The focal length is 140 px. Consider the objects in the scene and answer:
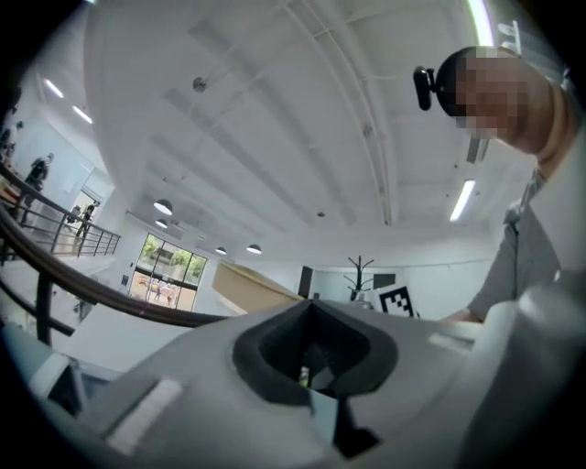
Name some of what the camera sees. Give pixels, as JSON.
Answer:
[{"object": "container", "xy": [249, 286]}]

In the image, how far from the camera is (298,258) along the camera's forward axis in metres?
5.061

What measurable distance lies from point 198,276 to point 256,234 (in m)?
4.398

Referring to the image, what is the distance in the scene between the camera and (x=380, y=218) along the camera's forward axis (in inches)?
154.51

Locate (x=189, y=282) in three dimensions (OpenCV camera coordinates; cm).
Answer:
(-589.7, 270.6, 600.1)

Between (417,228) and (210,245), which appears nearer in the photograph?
(417,228)

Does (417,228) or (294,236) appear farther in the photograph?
(294,236)

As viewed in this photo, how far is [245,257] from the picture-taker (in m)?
6.736

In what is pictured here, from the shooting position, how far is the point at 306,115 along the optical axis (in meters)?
1.918

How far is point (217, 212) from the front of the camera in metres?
4.939

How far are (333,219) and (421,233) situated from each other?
2708 millimetres

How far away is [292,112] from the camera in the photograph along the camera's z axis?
6.221ft

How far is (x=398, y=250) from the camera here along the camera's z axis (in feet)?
11.046

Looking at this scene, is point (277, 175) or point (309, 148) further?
point (277, 175)

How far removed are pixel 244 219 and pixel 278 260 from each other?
221.3cm

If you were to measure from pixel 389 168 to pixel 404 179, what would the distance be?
65.7 centimetres

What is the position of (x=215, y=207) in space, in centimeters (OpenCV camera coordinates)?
(-329.3, -96.4, 484.7)

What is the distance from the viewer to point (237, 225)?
5.614m
